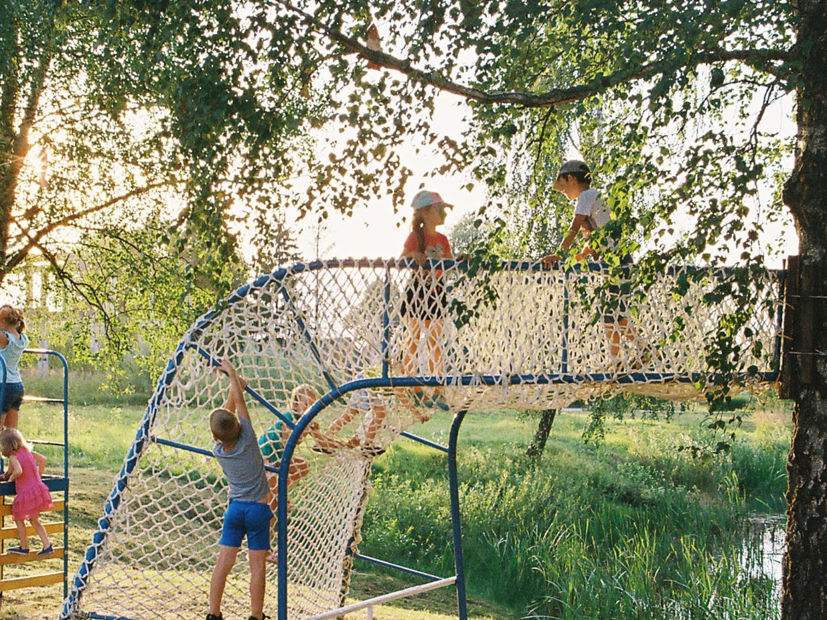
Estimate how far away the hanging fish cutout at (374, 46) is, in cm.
528.5
